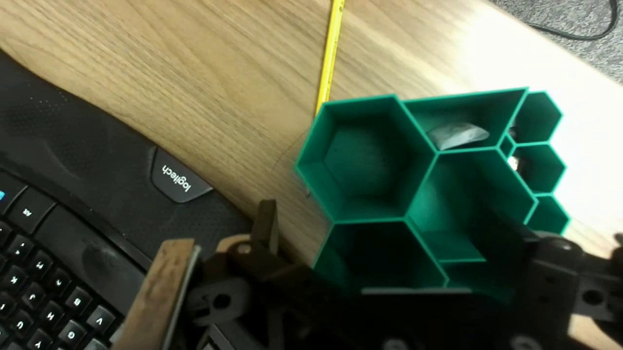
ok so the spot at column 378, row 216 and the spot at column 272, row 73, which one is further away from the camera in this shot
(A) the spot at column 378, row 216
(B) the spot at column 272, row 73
B
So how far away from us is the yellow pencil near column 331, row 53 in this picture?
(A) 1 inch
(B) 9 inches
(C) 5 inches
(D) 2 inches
B
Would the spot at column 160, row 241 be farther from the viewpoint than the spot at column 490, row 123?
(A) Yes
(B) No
A
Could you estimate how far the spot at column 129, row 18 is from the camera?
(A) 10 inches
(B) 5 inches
A
